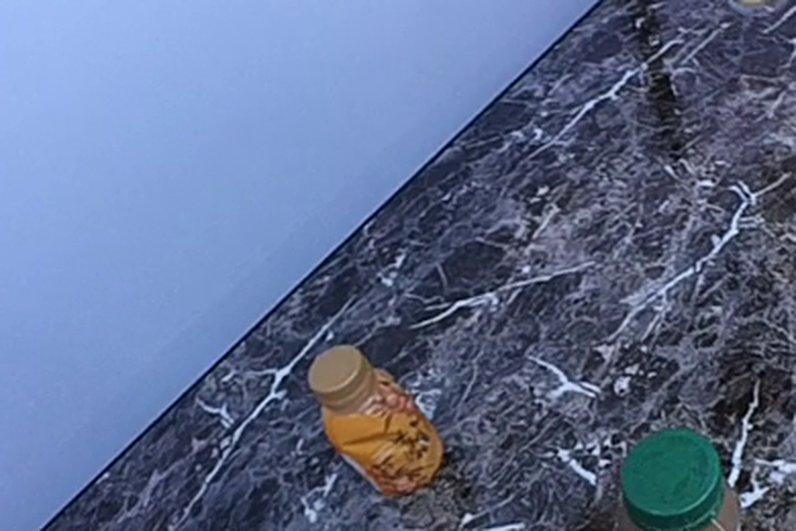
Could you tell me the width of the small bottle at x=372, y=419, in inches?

2.4 in.

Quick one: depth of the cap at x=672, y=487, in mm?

225 mm.

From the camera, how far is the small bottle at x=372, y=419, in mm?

445 mm.

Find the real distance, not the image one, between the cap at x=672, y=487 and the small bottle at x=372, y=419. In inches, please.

9.4 in.

